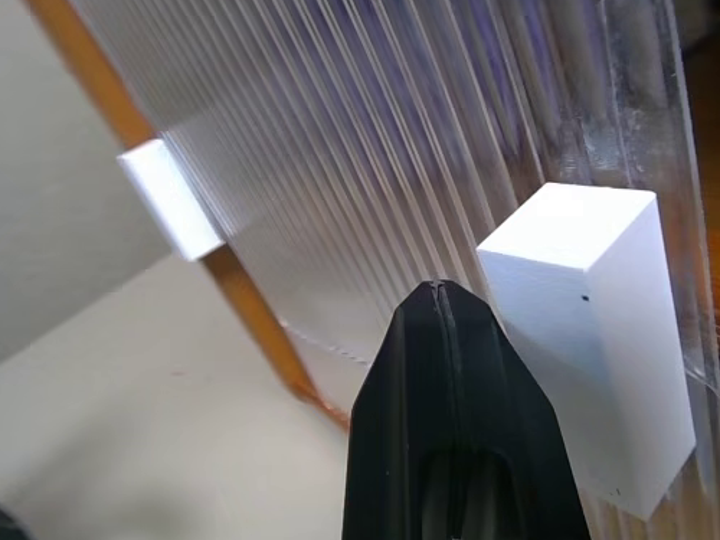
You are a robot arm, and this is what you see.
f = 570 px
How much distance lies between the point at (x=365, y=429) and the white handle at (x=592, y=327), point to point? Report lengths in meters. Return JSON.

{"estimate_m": 0.035}

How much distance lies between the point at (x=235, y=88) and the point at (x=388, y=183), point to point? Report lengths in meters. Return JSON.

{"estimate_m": 0.064}

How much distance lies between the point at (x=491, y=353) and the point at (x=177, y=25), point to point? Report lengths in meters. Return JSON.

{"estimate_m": 0.141}

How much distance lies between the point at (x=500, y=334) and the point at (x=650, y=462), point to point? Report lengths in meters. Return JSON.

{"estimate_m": 0.036}

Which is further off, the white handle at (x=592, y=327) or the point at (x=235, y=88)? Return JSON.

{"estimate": "point at (x=235, y=88)"}

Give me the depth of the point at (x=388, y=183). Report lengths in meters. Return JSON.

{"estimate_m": 0.142}

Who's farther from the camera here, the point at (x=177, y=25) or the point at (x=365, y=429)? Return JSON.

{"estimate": "point at (x=177, y=25)"}

